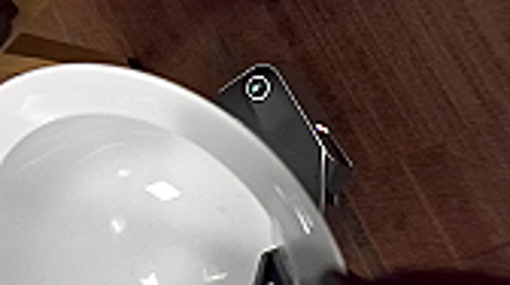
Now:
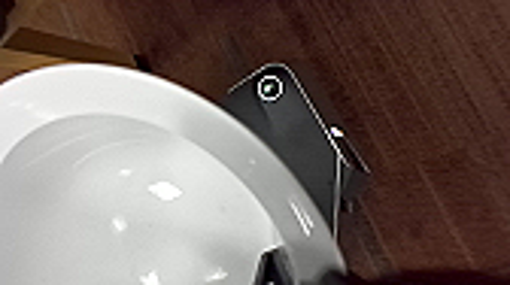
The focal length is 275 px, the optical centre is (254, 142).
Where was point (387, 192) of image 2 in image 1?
[372, 186]
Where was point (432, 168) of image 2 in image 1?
[414, 162]
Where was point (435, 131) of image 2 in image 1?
[416, 127]
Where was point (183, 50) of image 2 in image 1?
[175, 52]
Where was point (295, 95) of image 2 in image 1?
[281, 93]
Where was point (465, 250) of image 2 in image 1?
[447, 239]
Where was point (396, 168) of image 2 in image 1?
[380, 163]
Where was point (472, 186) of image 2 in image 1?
[451, 178]
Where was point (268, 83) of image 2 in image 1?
[256, 83]
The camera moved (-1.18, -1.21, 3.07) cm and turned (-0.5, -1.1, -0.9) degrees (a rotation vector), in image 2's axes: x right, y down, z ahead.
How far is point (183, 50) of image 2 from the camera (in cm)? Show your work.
Same point in image 1: (175, 52)
Lens distortion: small
Without the rotation = (175, 52) rotated by (0.5, 1.1, 0.9) degrees = (182, 49)
Parallax in x = 182 - 183 = -1 px, too small to triangulate
Depth ≈ 98.8 cm
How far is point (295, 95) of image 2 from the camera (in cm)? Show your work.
Same point in image 1: (281, 93)
Lens distortion: small
Without the rotation = (281, 93) rotated by (0.5, 1.1, 0.9) degrees = (287, 91)
Parallax in x = 287 - 295 = -8 px, too small to triangulate
Depth ≈ 55.3 cm
